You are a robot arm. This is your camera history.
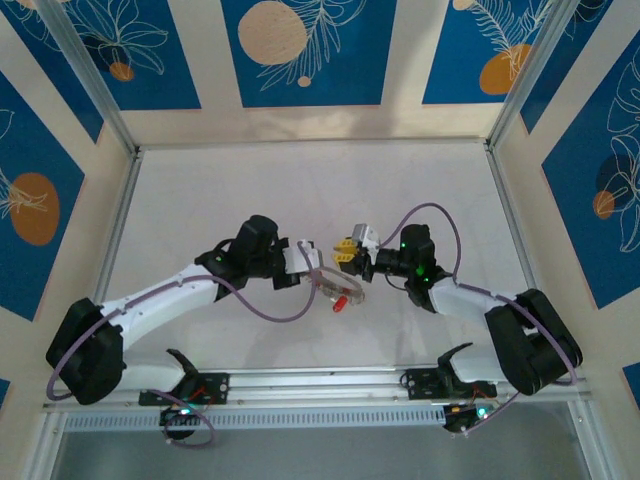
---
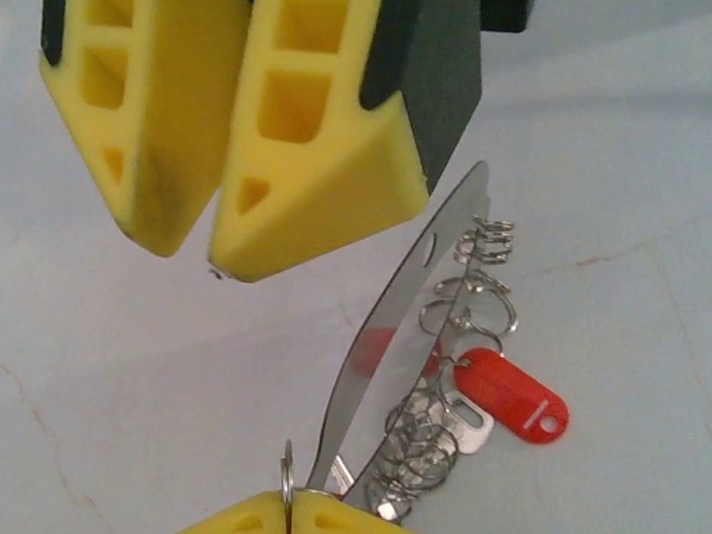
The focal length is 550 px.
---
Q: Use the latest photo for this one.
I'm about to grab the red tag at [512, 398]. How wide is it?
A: Best guess: 22 millimetres.
